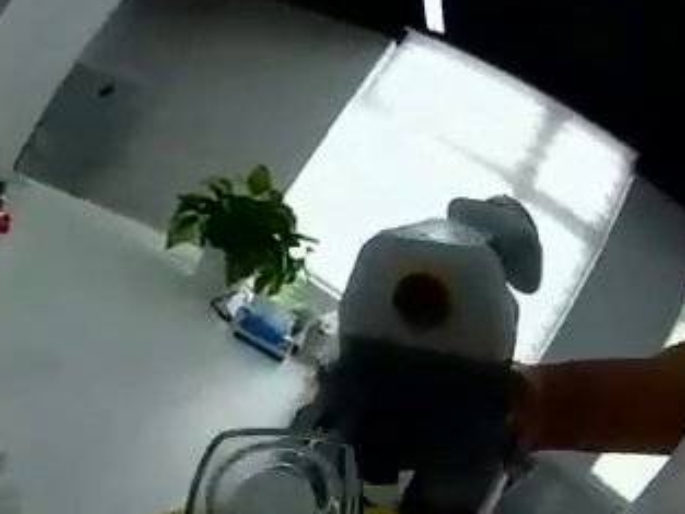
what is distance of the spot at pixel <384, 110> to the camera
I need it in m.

approx. 2.8 meters

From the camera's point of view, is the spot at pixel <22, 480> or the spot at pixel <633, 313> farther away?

the spot at pixel <633, 313>

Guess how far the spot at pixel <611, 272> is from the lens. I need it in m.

approx. 2.4 meters

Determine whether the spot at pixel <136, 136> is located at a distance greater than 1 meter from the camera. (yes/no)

yes

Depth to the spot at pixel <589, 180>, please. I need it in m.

approx. 2.5 meters

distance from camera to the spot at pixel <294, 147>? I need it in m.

approx. 2.8 meters

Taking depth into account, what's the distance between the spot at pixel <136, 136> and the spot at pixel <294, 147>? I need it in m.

approx. 1.1 meters

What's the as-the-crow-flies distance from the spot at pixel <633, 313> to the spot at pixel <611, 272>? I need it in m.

approx. 0.3 meters

